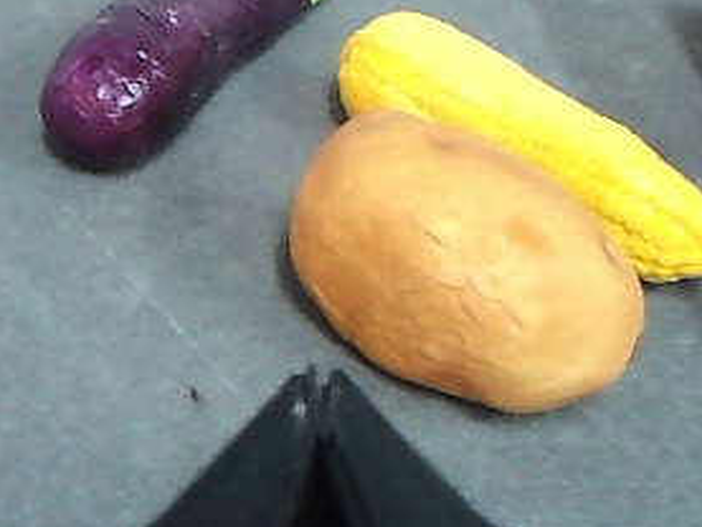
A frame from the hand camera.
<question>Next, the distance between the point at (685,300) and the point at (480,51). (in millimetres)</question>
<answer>I get 98 mm.</answer>
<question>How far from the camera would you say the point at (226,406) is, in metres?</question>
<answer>0.276 m or so.</answer>
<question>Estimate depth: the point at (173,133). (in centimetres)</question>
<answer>Roughly 36.1 cm.</answer>
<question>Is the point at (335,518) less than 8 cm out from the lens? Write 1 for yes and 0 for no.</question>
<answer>0</answer>
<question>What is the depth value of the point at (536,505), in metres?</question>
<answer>0.274 m.</answer>
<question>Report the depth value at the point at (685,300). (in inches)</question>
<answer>Approximately 13.7 in.</answer>
